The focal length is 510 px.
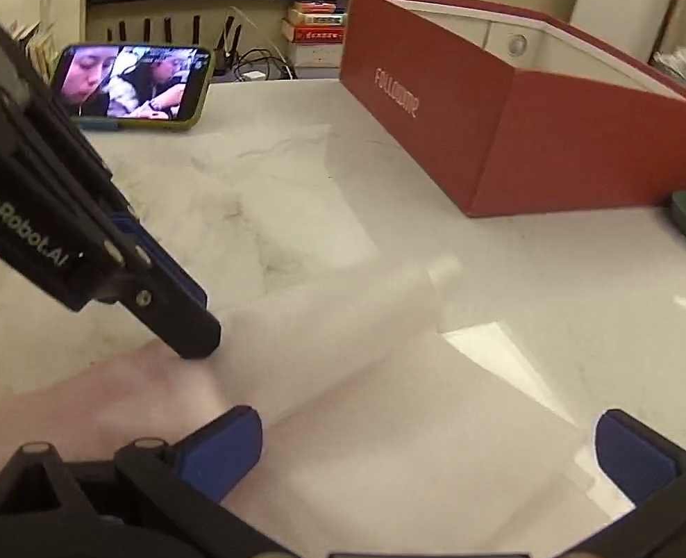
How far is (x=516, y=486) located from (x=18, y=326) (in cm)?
23.5

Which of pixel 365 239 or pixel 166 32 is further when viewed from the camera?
pixel 166 32

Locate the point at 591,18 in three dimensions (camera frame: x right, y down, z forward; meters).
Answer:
(0.968, -1.086, 1.744)

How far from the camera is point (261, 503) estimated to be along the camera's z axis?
163 millimetres

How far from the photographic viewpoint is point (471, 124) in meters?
0.308

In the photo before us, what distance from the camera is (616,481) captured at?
0.107 metres

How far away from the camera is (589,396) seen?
221 mm

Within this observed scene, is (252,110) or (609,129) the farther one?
(252,110)

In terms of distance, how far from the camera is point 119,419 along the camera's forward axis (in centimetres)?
16.9

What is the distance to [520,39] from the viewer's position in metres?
0.541

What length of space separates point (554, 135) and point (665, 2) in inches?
80.86

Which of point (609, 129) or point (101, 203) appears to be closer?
point (101, 203)

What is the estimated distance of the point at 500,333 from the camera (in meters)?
0.250

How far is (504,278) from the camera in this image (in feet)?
0.937

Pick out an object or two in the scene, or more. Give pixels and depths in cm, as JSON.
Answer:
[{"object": "phone", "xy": [137, 87], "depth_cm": 37.4}]

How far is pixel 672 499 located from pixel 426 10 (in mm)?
527

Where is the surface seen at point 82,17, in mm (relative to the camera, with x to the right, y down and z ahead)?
(-828, -786, 1296)

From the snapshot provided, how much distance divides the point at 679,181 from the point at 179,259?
15.96 inches
